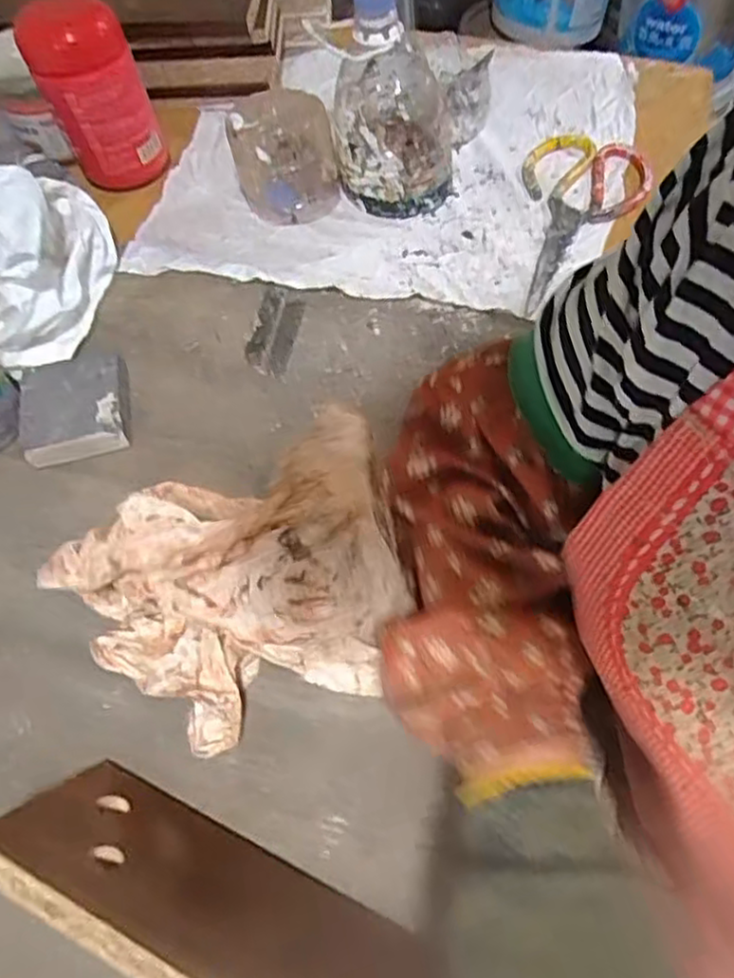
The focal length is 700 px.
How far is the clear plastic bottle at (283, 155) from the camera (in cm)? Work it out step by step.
Edges: (267, 90), (303, 223)
True size across the view ~ 12.2 cm
Apparent size = sqrt((303 - 267)**2 + (223 - 90)**2) = 138 px
Distance from the camera = focal length * true size / apparent size = 700 * 12.2 / 138 = 61.9 cm
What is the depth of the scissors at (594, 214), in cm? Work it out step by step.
Edges: (651, 177), (522, 309)
True size across the view ~ 16.5 cm
Apparent size = sqrt((651 - 522)**2 + (309 - 177)**2) = 185 px
Distance from the camera = focal length * true size / apparent size = 700 * 16.5 / 185 = 62.4 cm
